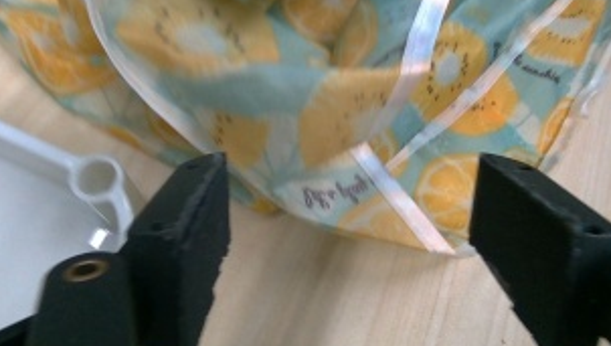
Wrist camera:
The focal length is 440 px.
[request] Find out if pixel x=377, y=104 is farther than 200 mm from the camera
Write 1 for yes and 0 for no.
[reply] 0
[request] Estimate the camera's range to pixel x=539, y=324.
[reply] 77 mm
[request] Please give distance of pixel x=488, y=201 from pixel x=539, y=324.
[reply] 26 mm
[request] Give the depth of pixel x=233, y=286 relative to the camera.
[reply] 172 mm
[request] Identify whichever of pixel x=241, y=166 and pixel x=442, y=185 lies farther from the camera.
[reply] pixel x=442, y=185
